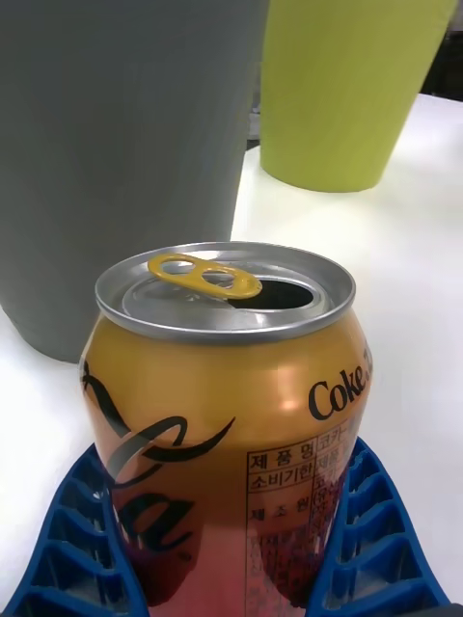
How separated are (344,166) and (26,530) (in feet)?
1.39

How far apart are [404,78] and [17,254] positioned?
37.7cm

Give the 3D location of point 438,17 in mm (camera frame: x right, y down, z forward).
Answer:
(180, -253, 325)

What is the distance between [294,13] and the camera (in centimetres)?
33.1

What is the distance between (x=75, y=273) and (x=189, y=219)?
61 millimetres

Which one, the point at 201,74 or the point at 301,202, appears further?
the point at 301,202

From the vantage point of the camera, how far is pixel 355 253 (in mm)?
356

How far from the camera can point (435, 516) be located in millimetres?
191

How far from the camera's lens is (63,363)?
243mm

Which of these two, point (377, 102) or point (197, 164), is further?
point (377, 102)

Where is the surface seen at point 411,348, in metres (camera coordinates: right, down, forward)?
(0.131, 0.027, 0.273)

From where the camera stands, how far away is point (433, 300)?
314 millimetres

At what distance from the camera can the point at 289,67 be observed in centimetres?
36.6

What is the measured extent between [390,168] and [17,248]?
492 mm

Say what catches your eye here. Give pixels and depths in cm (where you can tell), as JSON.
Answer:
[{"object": "gray bin", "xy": [116, 146], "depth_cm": 14.2}, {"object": "can", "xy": [227, 405]}]

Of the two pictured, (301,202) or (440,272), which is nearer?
(440,272)

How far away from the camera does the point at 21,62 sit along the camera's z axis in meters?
0.11

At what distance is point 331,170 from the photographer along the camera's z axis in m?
0.42
